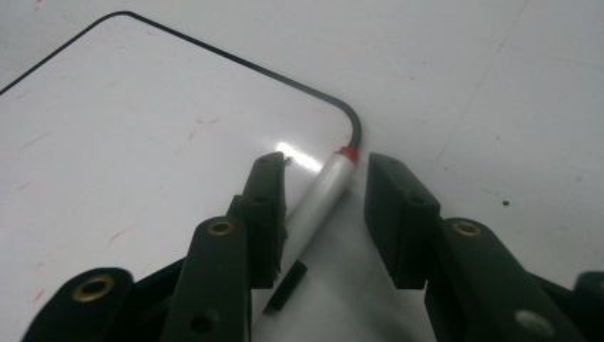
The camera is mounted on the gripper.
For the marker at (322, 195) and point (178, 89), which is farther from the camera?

point (178, 89)

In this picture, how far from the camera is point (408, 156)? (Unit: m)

roughly 0.122m

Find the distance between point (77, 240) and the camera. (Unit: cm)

roughly 12.5cm

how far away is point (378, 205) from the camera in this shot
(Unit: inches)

roughly 3.5in

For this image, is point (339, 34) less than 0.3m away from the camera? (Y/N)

Y

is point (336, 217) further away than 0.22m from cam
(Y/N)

N

